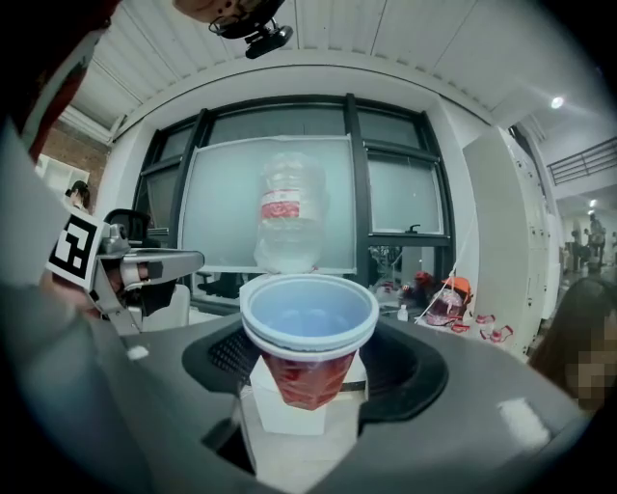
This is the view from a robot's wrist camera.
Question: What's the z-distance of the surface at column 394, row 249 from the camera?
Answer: The surface at column 394, row 249 has a depth from the camera of 125.4 centimeters.

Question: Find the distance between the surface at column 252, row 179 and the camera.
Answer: The z-distance from the camera to the surface at column 252, row 179 is 115.7 centimeters.

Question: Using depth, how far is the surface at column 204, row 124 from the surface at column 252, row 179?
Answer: The segment joining the surface at column 204, row 124 and the surface at column 252, row 179 has a length of 110.5 centimeters.

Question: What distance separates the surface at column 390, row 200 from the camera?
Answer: The distance between the lens and the surface at column 390, row 200 is 113.3 centimeters.

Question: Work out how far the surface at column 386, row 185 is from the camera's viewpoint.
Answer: In camera coordinates, the surface at column 386, row 185 has a depth of 114.0 centimeters.

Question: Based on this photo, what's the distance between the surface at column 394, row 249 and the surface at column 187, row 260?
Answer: In the real scene, the surface at column 394, row 249 and the surface at column 187, row 260 are separated by 145.4 centimeters, point to point.

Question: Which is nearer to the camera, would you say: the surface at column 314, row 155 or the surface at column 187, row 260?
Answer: Of the surface at column 314, row 155 and the surface at column 187, row 260, the camera is closer to the surface at column 187, row 260.

